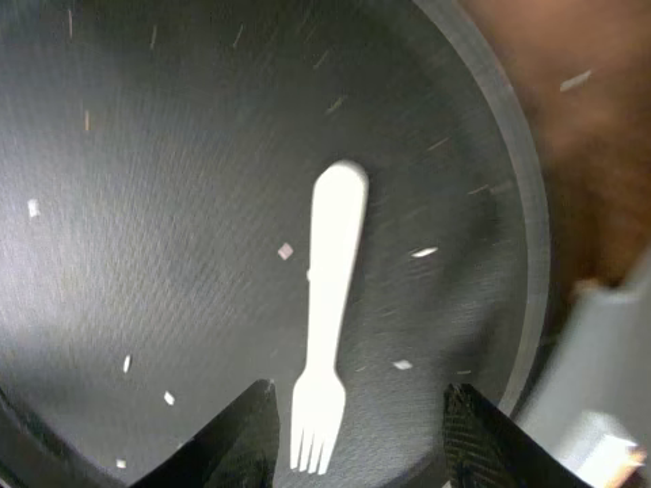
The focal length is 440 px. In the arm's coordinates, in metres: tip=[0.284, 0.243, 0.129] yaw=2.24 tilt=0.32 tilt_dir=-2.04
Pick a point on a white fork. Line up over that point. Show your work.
White fork: pixel (342, 182)
Going straight down, the gripper lands at: (398, 273)
Offset right in the picture ~ -0.028 m
Offset up in the picture ~ 0.047 m
Picture right, in the arm's axes = (cos(yaw), sin(yaw)) = (cos(2.24), sin(2.24)) = (-0.620, 0.784)
Picture up, in the arm's axes = (-sin(yaw), cos(yaw)) = (-0.784, -0.620)
Move = offset right * picture right + offset up * picture up = -0.028 * (-0.620, 0.784) + 0.047 * (-0.784, -0.620) = (-0.019, -0.051) m
Target = tip + move = (0.284, 0.243) + (-0.019, -0.051) = (0.265, 0.192) m
Length of the move = sqrt((-0.019)**2 + (-0.051)**2) = 0.054 m
Already lined up (within 0.02 m)? 0.054 >= 0.02, so no
